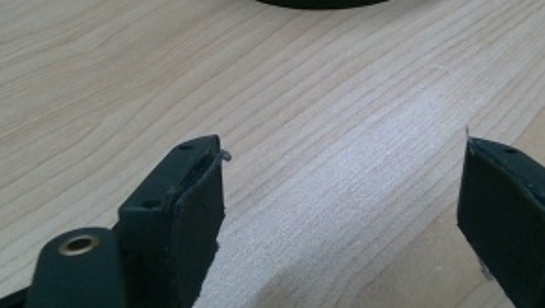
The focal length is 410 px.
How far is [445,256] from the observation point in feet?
0.395

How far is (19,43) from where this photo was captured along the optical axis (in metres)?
0.210

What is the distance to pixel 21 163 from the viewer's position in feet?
0.542

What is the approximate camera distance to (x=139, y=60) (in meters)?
0.191

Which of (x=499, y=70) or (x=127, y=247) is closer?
(x=127, y=247)

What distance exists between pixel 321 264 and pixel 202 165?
0.057 m

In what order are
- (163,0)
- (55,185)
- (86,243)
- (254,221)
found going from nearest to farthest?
(86,243) → (254,221) → (55,185) → (163,0)

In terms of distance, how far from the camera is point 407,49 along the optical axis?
17.2cm

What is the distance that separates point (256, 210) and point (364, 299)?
0.045 meters

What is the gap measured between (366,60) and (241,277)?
10.3cm

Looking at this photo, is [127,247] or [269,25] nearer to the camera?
[127,247]

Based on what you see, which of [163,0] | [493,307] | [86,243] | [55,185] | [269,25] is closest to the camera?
[86,243]

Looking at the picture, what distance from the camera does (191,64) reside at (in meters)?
0.185

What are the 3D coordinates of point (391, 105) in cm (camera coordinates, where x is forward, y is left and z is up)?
(15.6, -4.7, 1.9)

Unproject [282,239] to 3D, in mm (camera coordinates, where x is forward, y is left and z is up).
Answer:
(131, -4, -28)

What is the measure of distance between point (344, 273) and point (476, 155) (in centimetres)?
5.6

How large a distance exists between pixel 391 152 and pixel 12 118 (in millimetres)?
158

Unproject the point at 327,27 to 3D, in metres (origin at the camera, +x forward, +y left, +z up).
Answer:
(0.187, -0.026, 0.060)

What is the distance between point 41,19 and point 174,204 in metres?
0.199

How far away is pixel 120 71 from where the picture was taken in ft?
0.617

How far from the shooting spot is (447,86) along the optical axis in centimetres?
15.7

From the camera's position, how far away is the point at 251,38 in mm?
190

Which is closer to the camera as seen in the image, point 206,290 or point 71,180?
point 206,290
